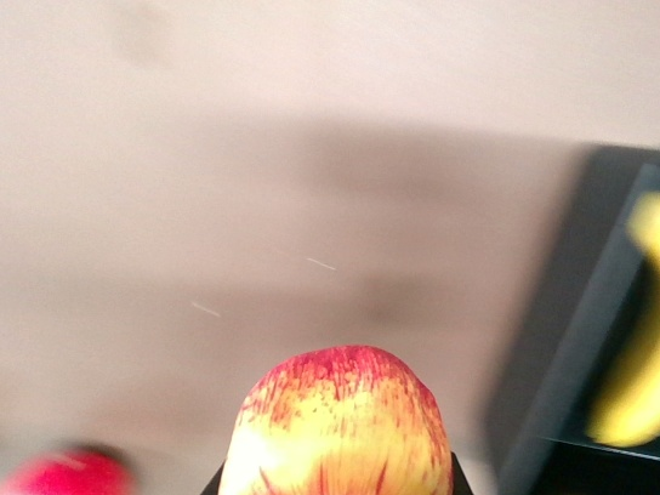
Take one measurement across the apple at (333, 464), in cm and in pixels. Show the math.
Real size ≈ 6.0 cm
Edge pixels: (225, 464), (450, 464)
Size in the image = 450 - 225 = 225 px
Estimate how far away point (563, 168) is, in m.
0.29
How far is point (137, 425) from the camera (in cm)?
37.0
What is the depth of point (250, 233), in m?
0.30
